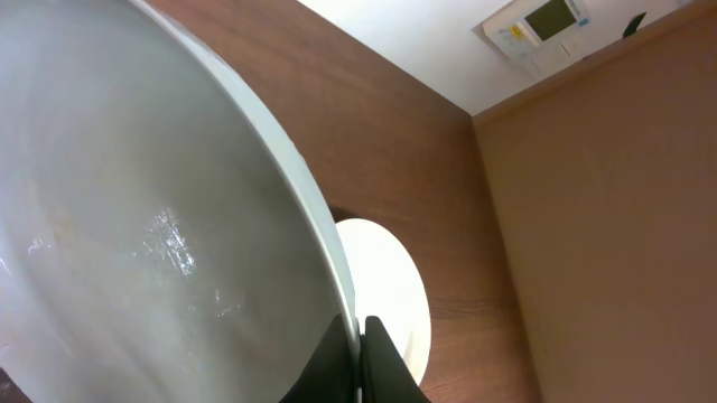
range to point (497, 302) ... 0.602 meters
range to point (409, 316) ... 0.420 meters
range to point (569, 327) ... 0.600 meters
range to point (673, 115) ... 0.559 meters
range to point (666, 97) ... 0.569 meters
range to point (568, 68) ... 0.675 meters
